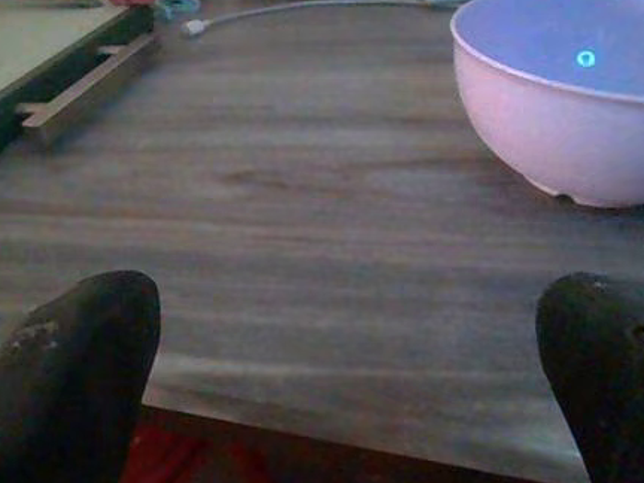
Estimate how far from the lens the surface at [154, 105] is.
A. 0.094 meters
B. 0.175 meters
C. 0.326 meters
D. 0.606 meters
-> C
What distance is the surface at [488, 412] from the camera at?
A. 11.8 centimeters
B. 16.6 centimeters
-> B
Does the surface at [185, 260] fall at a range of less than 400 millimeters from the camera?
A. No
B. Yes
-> B
